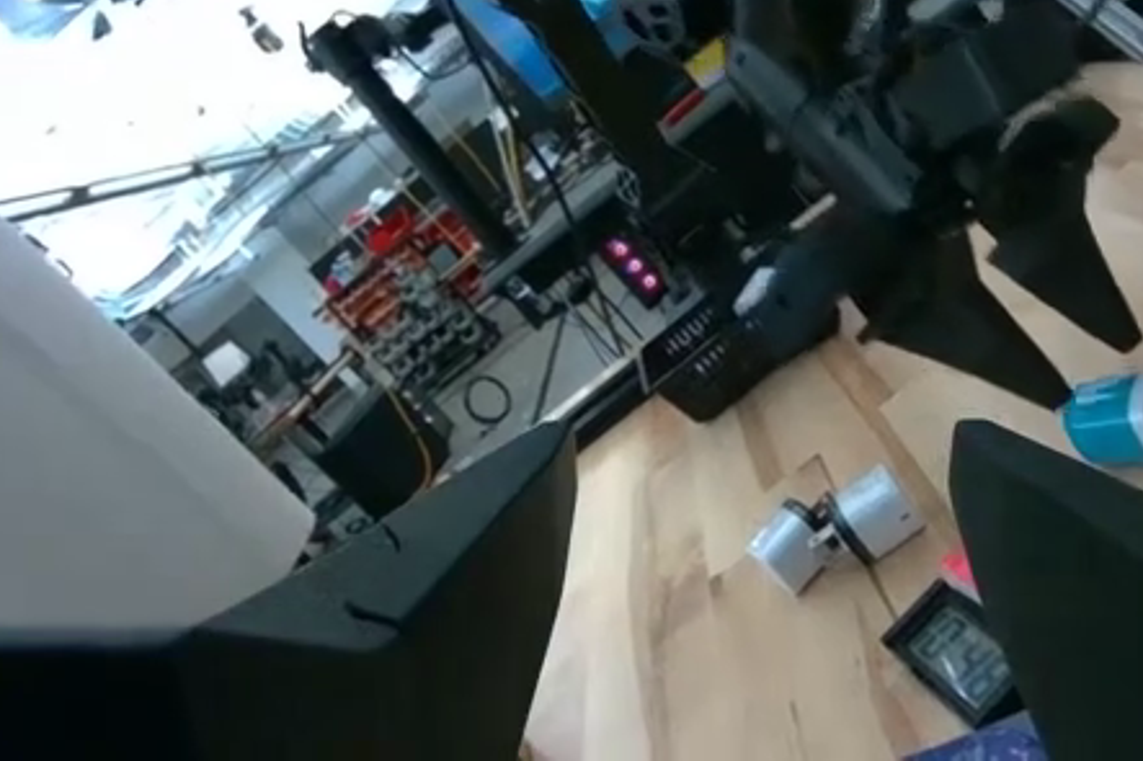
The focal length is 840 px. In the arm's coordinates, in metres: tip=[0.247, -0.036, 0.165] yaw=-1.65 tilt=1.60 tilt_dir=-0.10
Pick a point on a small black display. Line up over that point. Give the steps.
Small black display: at (937, 641)
Where the gripper would land: below the picture
Gap right in the picture ≈ -0.037 m
Gap up in the picture ≈ 0.153 m
Picture right, in the arm's axes = (cos(yaw), sin(yaw)) = (cos(-1.65), sin(-1.65)) = (-0.079, -0.997)
Picture up, in the arm's axes = (-sin(yaw), cos(yaw)) = (0.997, -0.079)
Move = gap right * picture right + gap up * picture up = -0.037 * (-0.079, -0.997) + 0.153 * (0.997, -0.079) = (0.155, 0.025) m
Target = tip + move = (0.247, -0.036) + (0.155, 0.025) = (0.402, -0.011) m
Length of the move = sqrt(0.155^2 + 0.025^2) = 0.157 m
Lined up already (within 0.02 m)? 0.157 >= 0.02, so no
